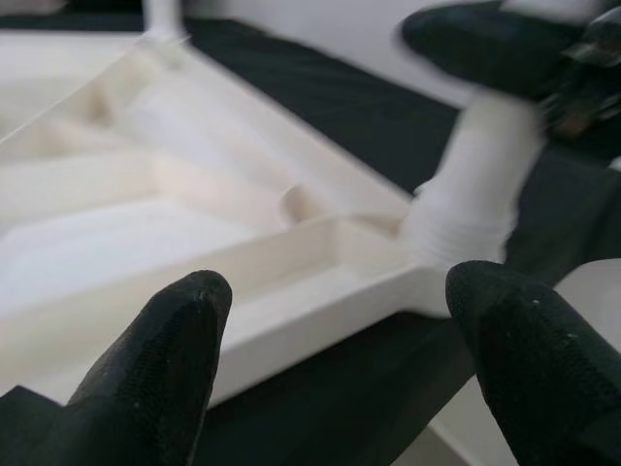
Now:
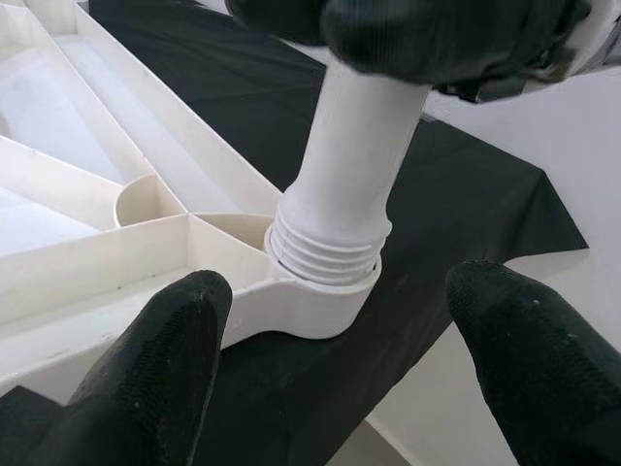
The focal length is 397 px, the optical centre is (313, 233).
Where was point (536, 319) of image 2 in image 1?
on the gripper
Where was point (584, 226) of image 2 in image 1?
out of view
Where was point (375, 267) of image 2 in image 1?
hidden
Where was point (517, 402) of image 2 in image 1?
on the gripper
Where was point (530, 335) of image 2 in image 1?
on the gripper
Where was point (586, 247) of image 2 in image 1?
out of view
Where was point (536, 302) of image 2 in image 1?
on the gripper
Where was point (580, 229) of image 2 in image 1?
out of view
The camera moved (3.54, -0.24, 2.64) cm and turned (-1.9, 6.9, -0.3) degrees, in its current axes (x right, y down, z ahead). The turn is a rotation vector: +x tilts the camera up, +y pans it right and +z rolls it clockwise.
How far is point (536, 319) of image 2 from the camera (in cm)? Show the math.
Match in image 1: it moves with the camera, so can't triangulate
Estimated depth ≈ 7.1 cm
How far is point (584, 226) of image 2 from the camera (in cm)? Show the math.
Match in image 1: out of view, so can't triangulate
Estimated depth ≈ 47.0 cm
